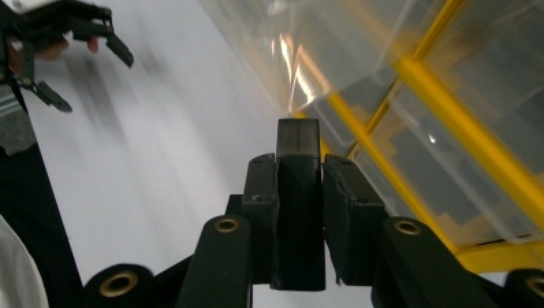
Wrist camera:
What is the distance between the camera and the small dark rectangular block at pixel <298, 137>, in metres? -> ~0.093 metres
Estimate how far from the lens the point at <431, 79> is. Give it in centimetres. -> ~18.3 centimetres
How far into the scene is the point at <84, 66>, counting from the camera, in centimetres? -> ~44.8 centimetres
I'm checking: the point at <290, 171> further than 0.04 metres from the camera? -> yep
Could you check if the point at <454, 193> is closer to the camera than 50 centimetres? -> yep
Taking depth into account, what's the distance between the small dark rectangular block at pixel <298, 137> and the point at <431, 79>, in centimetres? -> ~13.3 centimetres
